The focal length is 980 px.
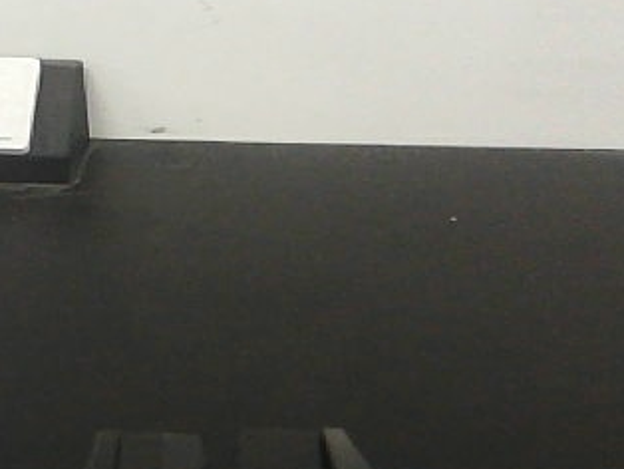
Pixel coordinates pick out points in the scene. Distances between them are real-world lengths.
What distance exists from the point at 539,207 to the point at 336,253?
164 mm

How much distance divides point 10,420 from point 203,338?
0.398 feet

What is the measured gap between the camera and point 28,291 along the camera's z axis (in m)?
0.60

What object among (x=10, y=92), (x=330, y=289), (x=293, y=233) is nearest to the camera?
(x=330, y=289)

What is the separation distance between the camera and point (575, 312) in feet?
1.98

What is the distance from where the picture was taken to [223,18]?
0.77 meters

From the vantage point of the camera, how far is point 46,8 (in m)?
0.76

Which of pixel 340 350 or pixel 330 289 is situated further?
pixel 330 289

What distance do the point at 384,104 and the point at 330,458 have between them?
0.71 meters

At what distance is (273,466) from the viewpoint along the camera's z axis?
0.347ft

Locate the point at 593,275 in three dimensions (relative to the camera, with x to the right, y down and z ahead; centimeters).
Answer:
(17.7, 2.6, 64.5)

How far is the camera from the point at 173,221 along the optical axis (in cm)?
68.4

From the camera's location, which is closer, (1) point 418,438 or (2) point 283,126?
(1) point 418,438

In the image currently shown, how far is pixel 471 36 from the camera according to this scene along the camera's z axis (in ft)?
2.55

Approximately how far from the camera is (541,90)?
0.80 m

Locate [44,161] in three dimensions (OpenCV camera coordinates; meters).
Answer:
(-0.199, -0.054, 0.719)

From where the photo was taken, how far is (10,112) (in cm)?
73.2

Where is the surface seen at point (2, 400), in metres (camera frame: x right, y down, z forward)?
(-0.161, 0.087, 0.502)

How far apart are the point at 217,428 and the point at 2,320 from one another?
0.524 ft

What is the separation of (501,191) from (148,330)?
12.10 inches

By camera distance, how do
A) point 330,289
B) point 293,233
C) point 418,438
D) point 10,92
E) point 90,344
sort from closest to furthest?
point 418,438
point 90,344
point 330,289
point 293,233
point 10,92

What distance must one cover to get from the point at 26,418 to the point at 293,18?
40.2 centimetres

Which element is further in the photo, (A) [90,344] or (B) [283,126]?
(B) [283,126]
